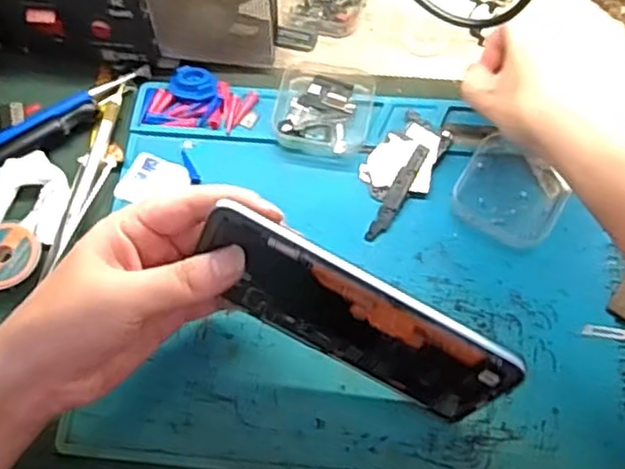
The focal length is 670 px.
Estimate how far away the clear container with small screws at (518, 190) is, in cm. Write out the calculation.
Edges: (465, 167), (556, 222)
True span ≈ 6.7 cm
Span in pixels = √((556 − 465)² + (222 − 167)²) = 106 px
Distance = focal length × true span ÷ span in pixels = 670 × 6.7 ÷ 106 = 42.3 cm
